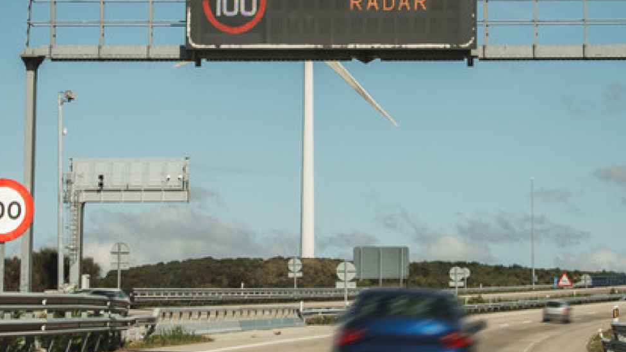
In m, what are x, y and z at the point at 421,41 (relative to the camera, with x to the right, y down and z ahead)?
(2.15, -2.66, 22.11)

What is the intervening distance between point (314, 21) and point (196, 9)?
2424 millimetres

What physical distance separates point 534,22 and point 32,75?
10401 mm

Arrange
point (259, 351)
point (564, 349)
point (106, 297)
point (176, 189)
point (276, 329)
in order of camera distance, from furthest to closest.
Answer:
point (176, 189) > point (276, 329) > point (564, 349) > point (259, 351) > point (106, 297)

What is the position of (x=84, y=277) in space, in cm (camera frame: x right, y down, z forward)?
(-1024, 454, 5130)

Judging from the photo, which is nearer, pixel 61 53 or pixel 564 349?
pixel 61 53

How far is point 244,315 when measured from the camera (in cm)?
5683

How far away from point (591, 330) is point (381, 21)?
36.2m

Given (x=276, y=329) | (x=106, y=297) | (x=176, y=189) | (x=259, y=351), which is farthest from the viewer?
(x=176, y=189)

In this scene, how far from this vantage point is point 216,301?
72.2 metres

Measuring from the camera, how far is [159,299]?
66.8 metres

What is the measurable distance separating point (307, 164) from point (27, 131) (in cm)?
3362

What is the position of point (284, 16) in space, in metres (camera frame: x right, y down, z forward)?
(-0.57, -3.17, 22.30)

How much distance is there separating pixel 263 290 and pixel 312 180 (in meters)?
22.3

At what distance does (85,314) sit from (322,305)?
39.4m

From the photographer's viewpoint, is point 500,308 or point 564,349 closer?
point 564,349

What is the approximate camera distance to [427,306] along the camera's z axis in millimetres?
12621

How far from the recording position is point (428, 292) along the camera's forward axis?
13100mm

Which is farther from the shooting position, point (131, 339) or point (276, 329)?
point (276, 329)

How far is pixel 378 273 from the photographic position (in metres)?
57.3

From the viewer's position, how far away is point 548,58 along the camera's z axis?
2271 cm

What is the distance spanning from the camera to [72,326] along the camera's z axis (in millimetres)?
20058

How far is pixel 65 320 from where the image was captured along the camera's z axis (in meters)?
19.4
